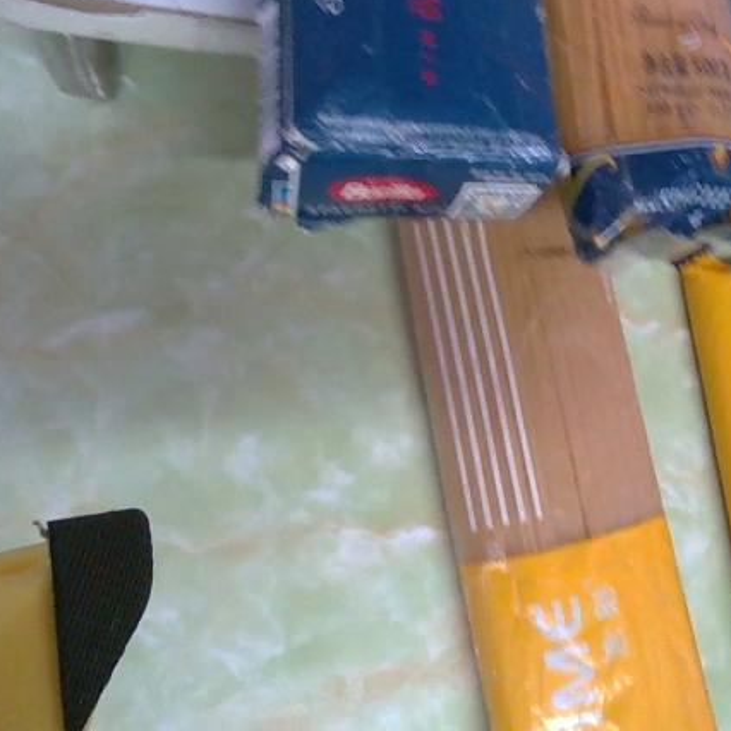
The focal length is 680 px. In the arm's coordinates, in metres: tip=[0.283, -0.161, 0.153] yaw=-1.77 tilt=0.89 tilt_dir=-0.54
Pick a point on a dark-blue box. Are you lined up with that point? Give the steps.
Dark-blue box: pixel (405, 62)
Where the gripper would land if it went straight down: (300, 531)
Error right in the picture ~ -0.003 m
Error up in the picture ~ 0.104 m
Picture right, in the arm's axes = (cos(yaw), sin(yaw)) = (cos(-1.77), sin(-1.77)) = (-0.198, -0.980)
Picture up, in the arm's axes = (-sin(yaw), cos(yaw)) = (0.980, -0.198)
Move = error right * picture right + error up * picture up = -0.003 * (-0.198, -0.980) + 0.104 * (0.980, -0.198) = (0.103, -0.018) m
New position = tip + move = (0.283, -0.161) + (0.103, -0.018) = (0.386, -0.179) m
Distance to move = sqrt(0.103**2 + (-0.018)**2) = 0.105 m
Lined up (within 0.02 m)? 0.105 >= 0.02, so no
